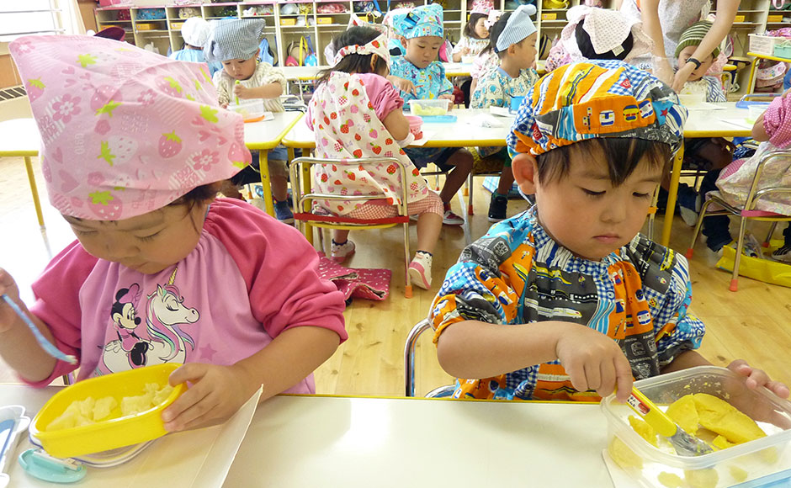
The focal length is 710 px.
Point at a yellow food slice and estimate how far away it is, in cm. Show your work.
Location: (725, 419)
Edges: (693, 395), (762, 437)
Size in the image = √((762 - 693)² + (437 - 395)²) = 81 px
Actual size ≈ 8.4 cm
Distance from the camera = focal length · actual size / size in the image = 710 · 8.4 / 81 = 73.6 cm
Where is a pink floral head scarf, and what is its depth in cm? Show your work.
Location: (124, 124)
Edges: (11, 54), (235, 173)
Size in the image = √((235 - 11)² + (173 - 54)²) = 254 px
Actual size ≈ 24.5 cm
Distance from the camera = focal length · actual size / size in the image = 710 · 24.5 / 254 = 68.5 cm
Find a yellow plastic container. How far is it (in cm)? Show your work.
Location: (111, 427)
Edges: (37, 438), (183, 384)
Size in the image = √((183 - 37)² + (438 - 384)²) = 156 px
Actual size ≈ 14.8 cm
Distance from the camera = focal length · actual size / size in the image = 710 · 14.8 / 156 = 67.4 cm
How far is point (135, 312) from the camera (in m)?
0.860
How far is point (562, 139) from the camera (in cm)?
84.2
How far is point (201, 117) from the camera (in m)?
0.718
